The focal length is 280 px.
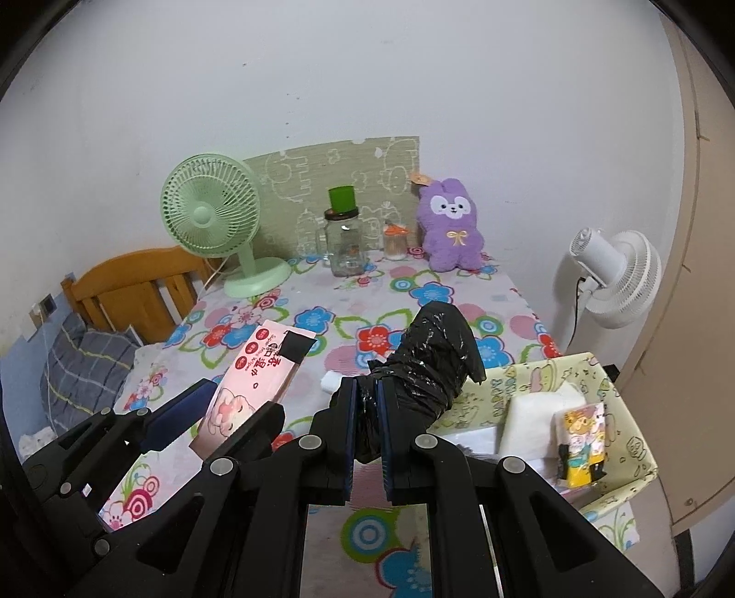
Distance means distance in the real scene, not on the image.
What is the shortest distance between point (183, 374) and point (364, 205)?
0.55 metres

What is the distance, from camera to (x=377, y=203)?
0.66 m

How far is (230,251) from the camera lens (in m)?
0.53

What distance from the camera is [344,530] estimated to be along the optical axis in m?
0.21

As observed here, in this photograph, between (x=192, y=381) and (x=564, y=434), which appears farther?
(x=192, y=381)

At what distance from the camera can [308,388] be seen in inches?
14.55

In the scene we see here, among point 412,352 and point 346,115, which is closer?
point 412,352

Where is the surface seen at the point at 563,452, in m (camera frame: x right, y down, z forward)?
(0.174, 0.120, 0.182)

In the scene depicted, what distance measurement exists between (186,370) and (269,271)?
31.1 centimetres

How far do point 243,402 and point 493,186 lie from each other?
0.72 m

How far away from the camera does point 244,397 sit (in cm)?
13.5

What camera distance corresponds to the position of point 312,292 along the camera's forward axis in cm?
57.5

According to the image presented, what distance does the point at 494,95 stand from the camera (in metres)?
0.47

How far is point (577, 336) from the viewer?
2.983ft

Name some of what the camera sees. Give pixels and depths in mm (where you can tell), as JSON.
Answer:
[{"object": "purple plush rabbit", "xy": [453, 226], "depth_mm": 561}, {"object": "small yellow pack", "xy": [581, 446], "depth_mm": 169}, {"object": "white fan", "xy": [616, 276]}, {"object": "yellow-green fabric basket", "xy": [634, 442]}]

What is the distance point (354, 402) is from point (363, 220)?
645mm

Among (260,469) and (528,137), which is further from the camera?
(528,137)

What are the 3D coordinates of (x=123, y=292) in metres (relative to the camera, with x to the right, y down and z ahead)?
(-0.893, -0.085, 0.761)
